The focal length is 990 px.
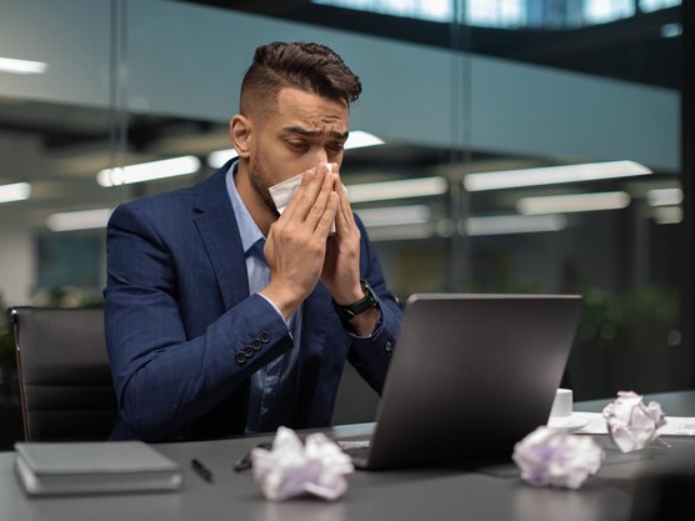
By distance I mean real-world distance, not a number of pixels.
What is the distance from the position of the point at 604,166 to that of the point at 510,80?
742mm

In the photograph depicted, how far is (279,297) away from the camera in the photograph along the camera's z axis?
5.60 feet

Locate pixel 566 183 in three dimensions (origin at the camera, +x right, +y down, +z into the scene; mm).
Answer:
(1103, -390, 5016)

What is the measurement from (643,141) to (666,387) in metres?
1.37

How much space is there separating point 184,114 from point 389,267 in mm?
1171

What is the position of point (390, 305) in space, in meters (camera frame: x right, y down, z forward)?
(0.10, 0.10, 2.22)

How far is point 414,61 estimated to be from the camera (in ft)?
15.1

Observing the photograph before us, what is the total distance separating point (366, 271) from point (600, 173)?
316cm

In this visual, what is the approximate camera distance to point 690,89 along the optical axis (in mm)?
5582

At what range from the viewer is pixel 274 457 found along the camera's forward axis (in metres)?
1.12

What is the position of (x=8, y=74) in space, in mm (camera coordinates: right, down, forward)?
(-1205, -661, 3515)

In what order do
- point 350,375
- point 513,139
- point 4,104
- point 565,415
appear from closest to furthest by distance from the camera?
point 565,415 < point 350,375 < point 4,104 < point 513,139

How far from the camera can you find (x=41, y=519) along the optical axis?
104cm

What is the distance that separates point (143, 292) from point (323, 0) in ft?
9.04

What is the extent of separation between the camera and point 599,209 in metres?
5.17

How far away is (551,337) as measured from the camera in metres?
1.44

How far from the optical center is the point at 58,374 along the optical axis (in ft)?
6.56

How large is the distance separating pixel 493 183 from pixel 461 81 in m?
0.50

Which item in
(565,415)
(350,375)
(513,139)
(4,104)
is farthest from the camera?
(513,139)

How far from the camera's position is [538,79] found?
4924 millimetres

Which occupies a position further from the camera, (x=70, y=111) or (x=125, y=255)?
(x=70, y=111)

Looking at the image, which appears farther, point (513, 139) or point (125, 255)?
point (513, 139)

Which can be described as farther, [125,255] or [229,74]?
[229,74]
